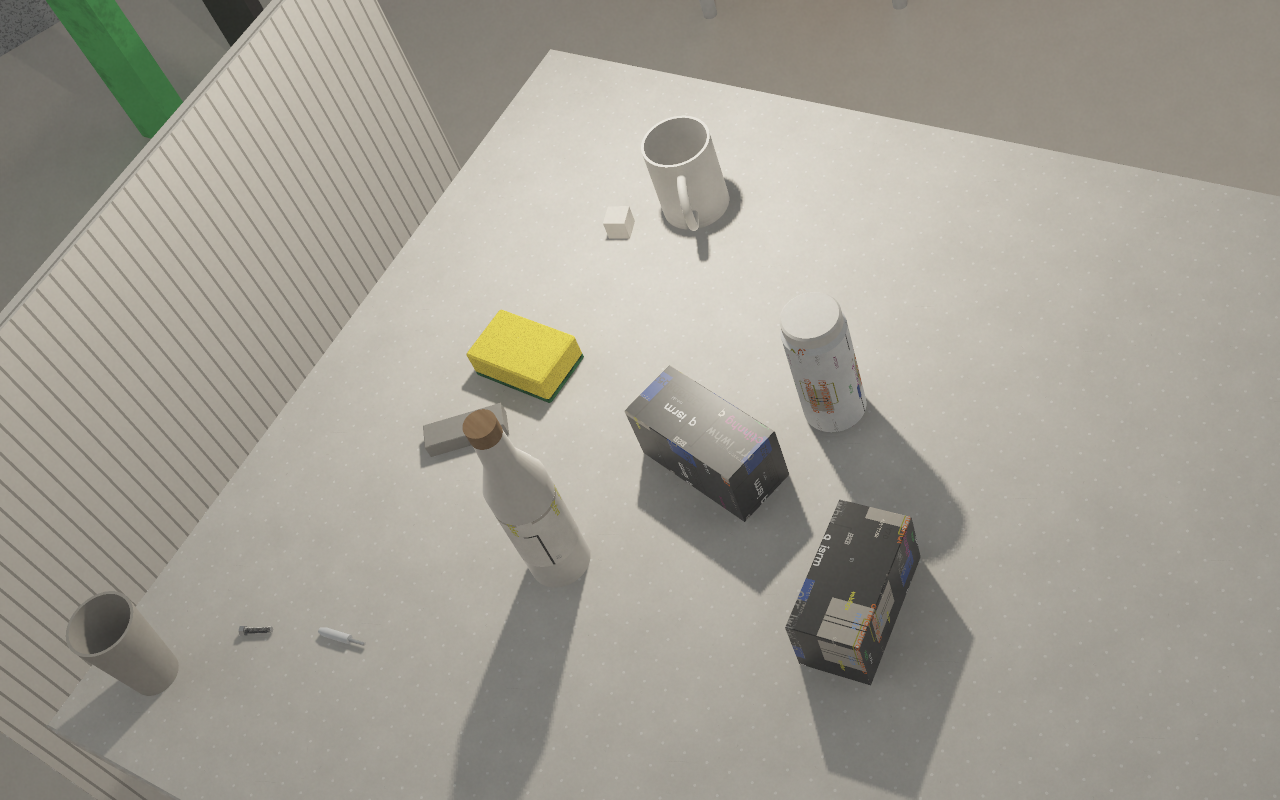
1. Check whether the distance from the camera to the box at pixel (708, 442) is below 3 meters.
yes
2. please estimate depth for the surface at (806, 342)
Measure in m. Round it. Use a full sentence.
In camera coordinates, the surface at (806, 342) has a depth of 1.4 meters.
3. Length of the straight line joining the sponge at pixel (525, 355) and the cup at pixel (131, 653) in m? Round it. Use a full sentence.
The distance of the sponge at pixel (525, 355) from the cup at pixel (131, 653) is about 0.5 meters.
